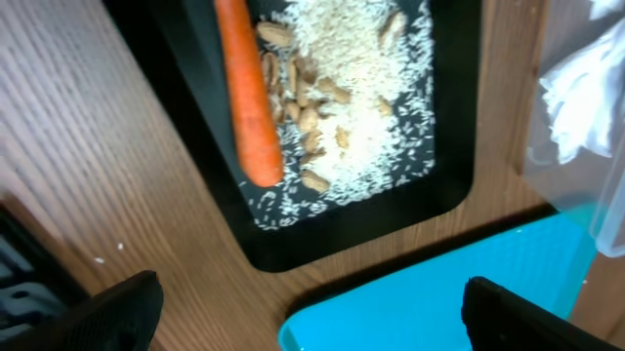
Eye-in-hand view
Prompt: Which one is farther, camera-wise: pixel 353,58 or pixel 182,296? Reply in plain English.
Response: Farther: pixel 182,296

Prompt: is pixel 334,146 nearer to camera compared to pixel 252,148
Response: Nope.

Prompt: Please estimate how far pixel 182,296 lies from the black tray @ 292,243. Reply in plain English.
Response: Roughly 12.6 cm.

Prompt: Need depth of the black tray @ 292,243 from the camera. Reply in plain English.
Response: About 27.1 cm.

Prompt: is the camera less than 20 cm away from pixel 441,245
Response: Nope.

Prompt: How far is pixel 353,58 from pixel 441,245? Reply in plain English.
Response: Just about 24.1 cm.

